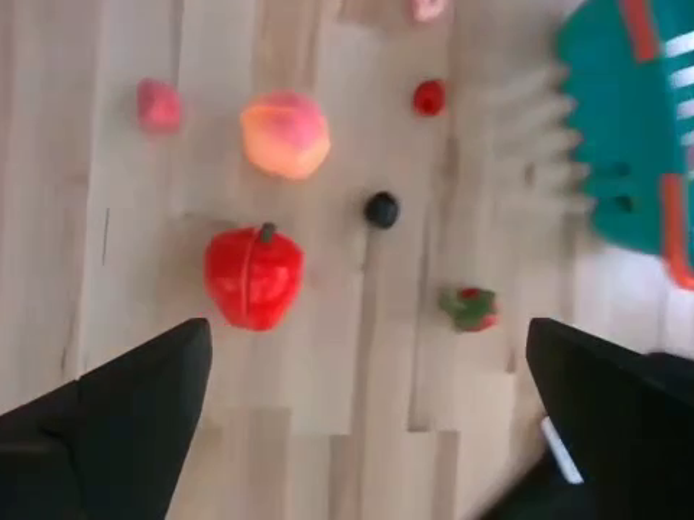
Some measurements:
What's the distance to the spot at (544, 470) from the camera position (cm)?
It's about 37.7 centimeters away.
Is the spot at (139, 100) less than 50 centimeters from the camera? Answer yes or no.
Yes
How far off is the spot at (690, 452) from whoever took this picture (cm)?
Looks like 6.5 centimeters.
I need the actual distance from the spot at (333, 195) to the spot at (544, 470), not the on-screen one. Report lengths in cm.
approx 27.7 centimeters
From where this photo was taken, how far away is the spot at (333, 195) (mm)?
Maybe 320 millimeters.
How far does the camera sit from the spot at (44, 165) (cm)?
Roughly 27.0 centimeters from the viewpoint.
